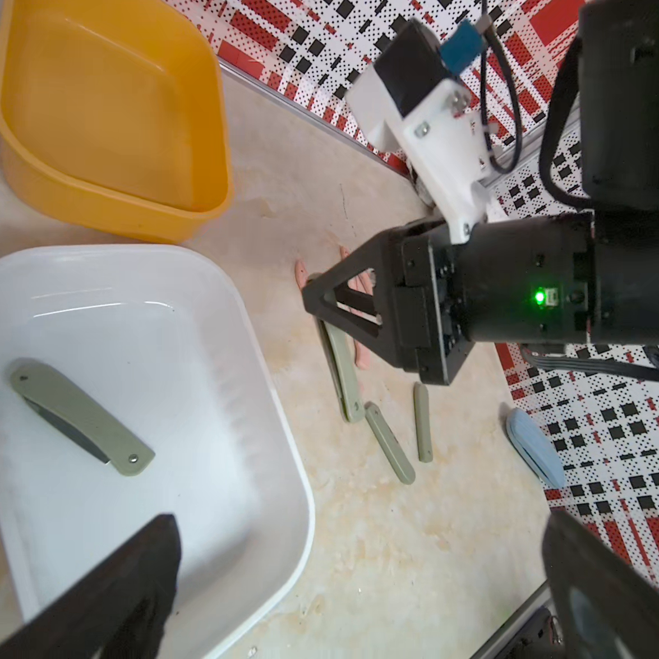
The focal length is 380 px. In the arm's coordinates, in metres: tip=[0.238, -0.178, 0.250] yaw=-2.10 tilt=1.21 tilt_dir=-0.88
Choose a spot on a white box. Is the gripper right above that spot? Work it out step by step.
White box: at (108, 250)
Where the gripper would land: (108, 571)
Error right in the image ≈ -0.073 m
Error up in the image ≈ 0.170 m
Image right, in the arm's axes = (cos(yaw), sin(yaw)) = (cos(-2.10), sin(-2.10)) = (-0.505, -0.863)
Image up, in the arm's axes = (-sin(yaw), cos(yaw)) = (0.863, -0.505)
Move = error right × image right + error up × image up = -0.073 × (-0.505, -0.863) + 0.170 × (0.863, -0.505) = (0.184, -0.023) m
Goal = tip + move = (0.238, -0.178) + (0.184, -0.023) = (0.422, -0.201) m
Length of the move = √(0.184² + (-0.023)²) = 0.185 m
Lined up (within 0.02 m)? 0.185 ≥ 0.02, so no
